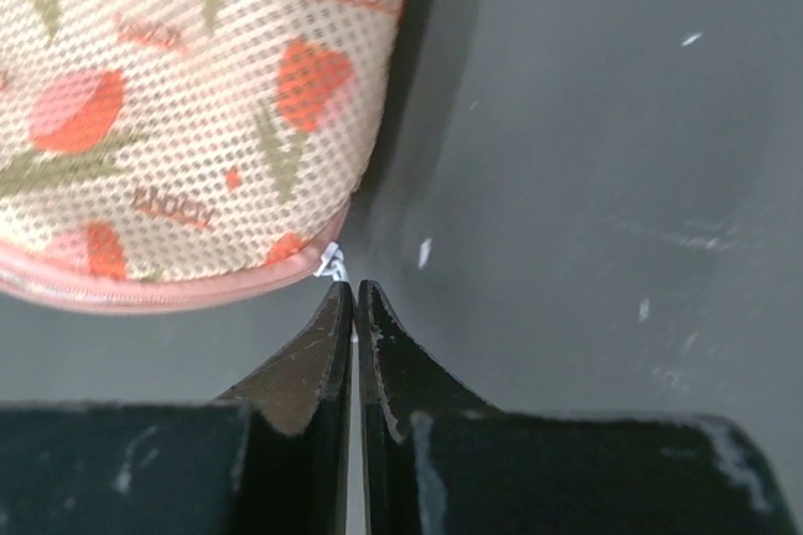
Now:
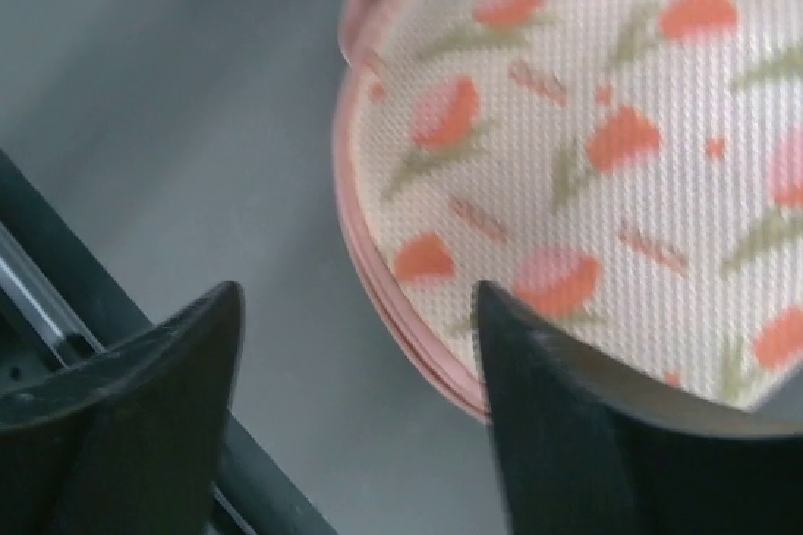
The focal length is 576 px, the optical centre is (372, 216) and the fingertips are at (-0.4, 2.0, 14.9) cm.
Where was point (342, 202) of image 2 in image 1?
out of view
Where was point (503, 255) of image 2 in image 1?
[12, 107]
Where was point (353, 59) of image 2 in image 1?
out of view
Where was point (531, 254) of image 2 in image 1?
[43, 94]
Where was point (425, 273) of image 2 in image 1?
out of view
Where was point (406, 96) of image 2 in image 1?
out of view
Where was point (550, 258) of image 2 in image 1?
[65, 90]
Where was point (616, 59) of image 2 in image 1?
out of view
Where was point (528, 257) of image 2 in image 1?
[40, 98]
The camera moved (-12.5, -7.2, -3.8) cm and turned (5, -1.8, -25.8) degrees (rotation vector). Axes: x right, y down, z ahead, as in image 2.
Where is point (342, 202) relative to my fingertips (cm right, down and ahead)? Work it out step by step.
In image 1: out of view, so can't triangulate
Depth by eye ≈ 20.7 cm
Right of the camera = (x − centre x) × depth ÷ focal length = (342 − 372) × 20.7 ÷ 576 = -1.1 cm
Down from the camera = (y − centre y) × depth ÷ focal length = (202 − 216) × 20.7 ÷ 576 = -0.5 cm
From the fingertips = (right, down, depth) − fingertips = (-1.1, -0.5, 20.7) − (-0.4, 2.0, 14.9) = (-0.7, -2.5, 5.8) cm
Between the fingers? no
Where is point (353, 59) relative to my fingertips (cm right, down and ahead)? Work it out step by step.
In image 1: out of view, so can't triangulate
Depth by eye ≈ 21.3 cm
Right of the camera = (x − centre x) × depth ÷ focal length = (353 − 372) × 21.3 ÷ 576 = -0.7 cm
Down from the camera = (y − centre y) × depth ÷ focal length = (59 − 216) × 21.3 ÷ 576 = -5.8 cm
From the fingertips = (right, down, depth) − fingertips = (-0.7, -5.8, 21.3) − (-0.4, 2.0, 14.9) = (-0.3, -7.8, 6.4) cm
Between the fingers? no
